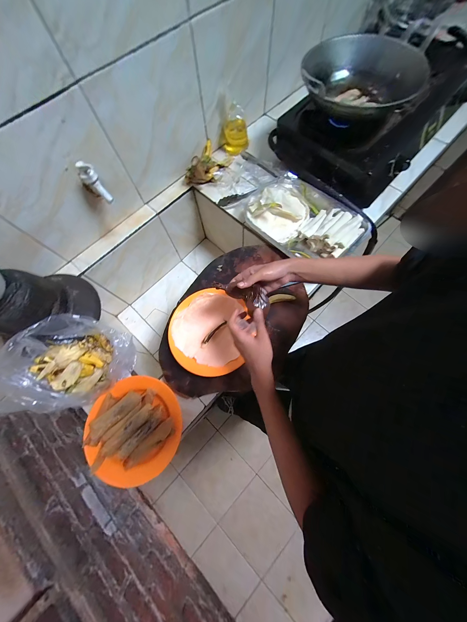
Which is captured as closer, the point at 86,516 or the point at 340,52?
the point at 340,52

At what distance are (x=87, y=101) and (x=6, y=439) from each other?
1.14m

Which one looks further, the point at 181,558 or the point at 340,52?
the point at 181,558

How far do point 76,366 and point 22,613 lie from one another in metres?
0.71

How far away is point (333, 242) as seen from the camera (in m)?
0.55

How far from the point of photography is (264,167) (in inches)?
25.39

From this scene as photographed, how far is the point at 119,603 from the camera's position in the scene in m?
0.67

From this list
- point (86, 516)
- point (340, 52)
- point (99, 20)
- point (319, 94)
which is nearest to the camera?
point (99, 20)

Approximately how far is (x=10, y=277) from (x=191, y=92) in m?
0.64

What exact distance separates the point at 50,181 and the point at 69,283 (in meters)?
0.24

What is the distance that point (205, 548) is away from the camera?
3.241ft

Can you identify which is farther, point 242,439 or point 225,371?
point 242,439

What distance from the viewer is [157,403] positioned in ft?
1.61

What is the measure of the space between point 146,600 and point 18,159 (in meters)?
1.40

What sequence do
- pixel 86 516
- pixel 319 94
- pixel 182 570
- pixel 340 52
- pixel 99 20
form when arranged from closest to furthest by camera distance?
pixel 99 20
pixel 319 94
pixel 340 52
pixel 86 516
pixel 182 570

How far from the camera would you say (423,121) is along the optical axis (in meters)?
0.67

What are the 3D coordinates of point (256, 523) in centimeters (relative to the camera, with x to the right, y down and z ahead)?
(11.4, 107.1, 102.8)

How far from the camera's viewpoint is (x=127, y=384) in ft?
1.60

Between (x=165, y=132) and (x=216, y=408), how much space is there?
1.22 m

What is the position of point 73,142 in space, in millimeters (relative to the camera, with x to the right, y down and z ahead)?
(-360, -378, 459)

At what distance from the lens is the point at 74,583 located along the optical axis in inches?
24.80

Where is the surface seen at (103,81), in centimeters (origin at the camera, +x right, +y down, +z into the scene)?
(-27.2, -48.2, 42.9)

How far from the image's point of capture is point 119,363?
470 mm
